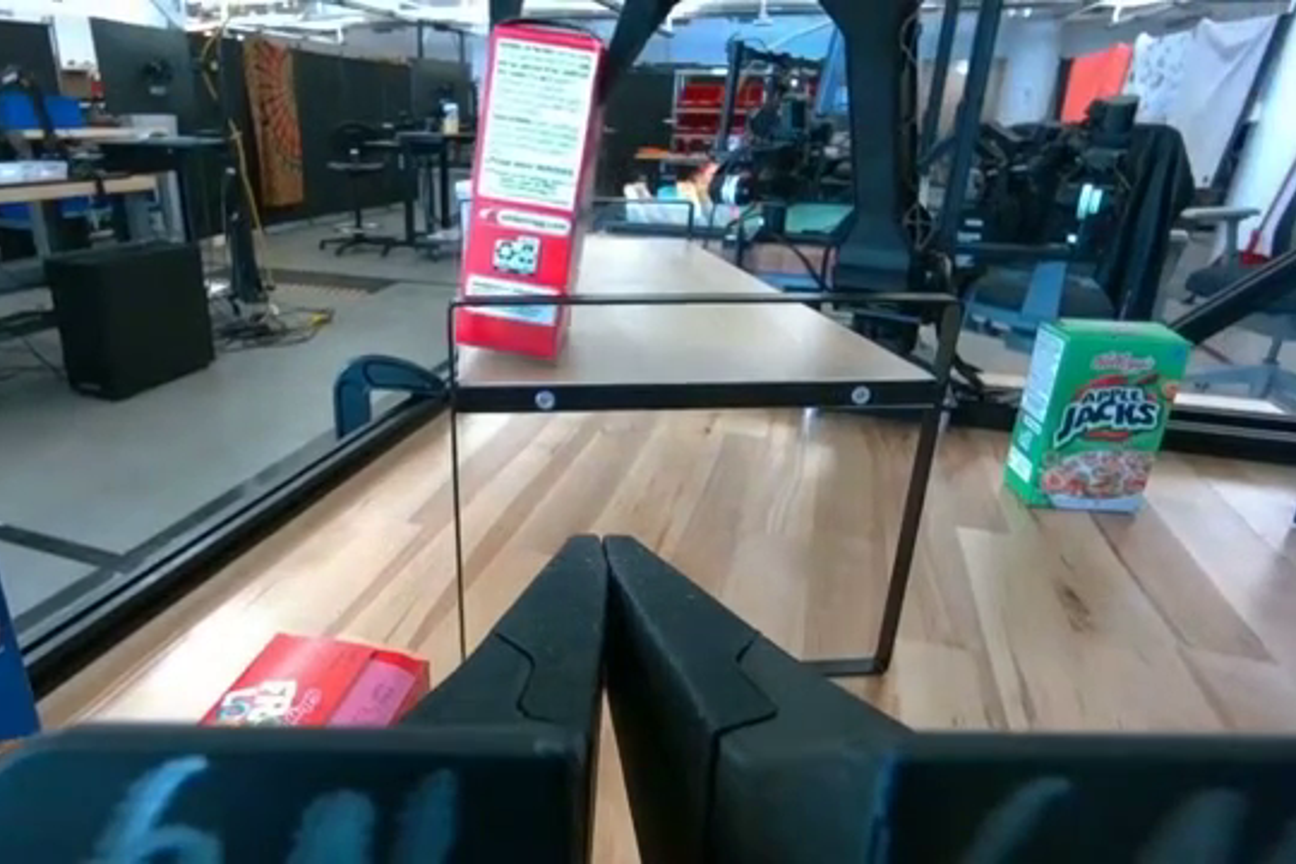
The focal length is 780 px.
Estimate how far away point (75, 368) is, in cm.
336.8
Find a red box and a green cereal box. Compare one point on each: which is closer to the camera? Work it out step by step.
Red box: at (322, 682), depth: about 17.7 cm
Green cereal box: at (1105, 363), depth: about 49.8 cm
Comparison: 17.7 < 49.8
Answer: red box
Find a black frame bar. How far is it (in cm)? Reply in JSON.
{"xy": [925, 392], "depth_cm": 31.4}
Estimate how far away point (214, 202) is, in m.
4.594
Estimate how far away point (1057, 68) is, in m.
4.026
